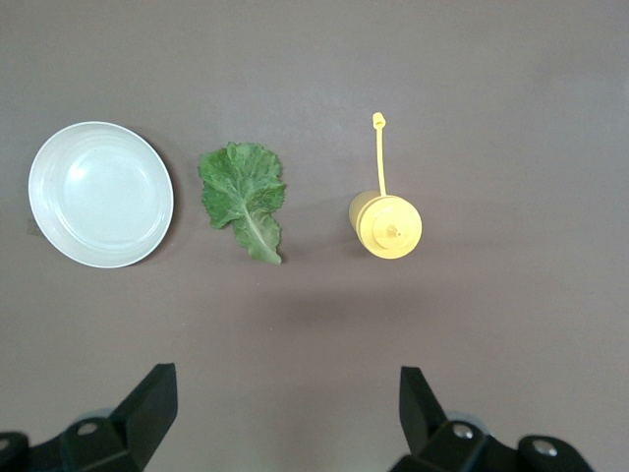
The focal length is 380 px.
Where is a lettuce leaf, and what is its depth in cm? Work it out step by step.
Pixel: (243, 187)
Opposite edges: (238, 243), (243, 144)
Span in the image = √((243 − 238)² + (243 − 144)²) = 99 px
Real span ≈ 13.8 cm
Depth = focal length × real span ÷ span in the image = 380 × 13.8 ÷ 99 = 53.0 cm
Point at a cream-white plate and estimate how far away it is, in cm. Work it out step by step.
Pixel: (101, 199)
Opposite edges: (47, 141), (154, 248)
Span in the image = √((154 − 47)² + (248 − 141)²) = 151 px
Real span ≈ 20.0 cm
Depth = focal length × real span ÷ span in the image = 380 × 20.0 ÷ 151 = 50.3 cm
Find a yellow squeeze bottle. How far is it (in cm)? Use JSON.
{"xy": [385, 221], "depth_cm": 36.5}
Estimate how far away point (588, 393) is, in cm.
57.8
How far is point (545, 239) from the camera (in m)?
0.54
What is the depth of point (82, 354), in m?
0.58
